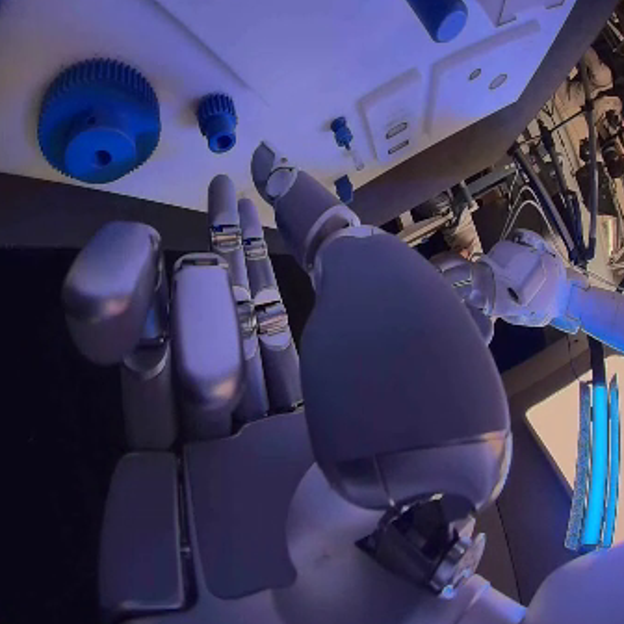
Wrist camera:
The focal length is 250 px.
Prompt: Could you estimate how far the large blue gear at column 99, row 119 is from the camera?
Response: About 7.0 cm

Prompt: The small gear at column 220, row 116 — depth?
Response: About 11.0 cm

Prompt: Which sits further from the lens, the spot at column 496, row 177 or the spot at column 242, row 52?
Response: The spot at column 496, row 177

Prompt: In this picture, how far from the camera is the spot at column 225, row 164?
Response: About 17.3 cm

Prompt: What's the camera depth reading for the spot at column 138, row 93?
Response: About 7.6 cm

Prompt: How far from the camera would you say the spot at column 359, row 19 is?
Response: About 9.1 cm

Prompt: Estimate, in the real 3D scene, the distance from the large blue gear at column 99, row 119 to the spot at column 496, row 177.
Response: About 159.7 cm

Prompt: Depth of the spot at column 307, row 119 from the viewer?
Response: About 16.3 cm

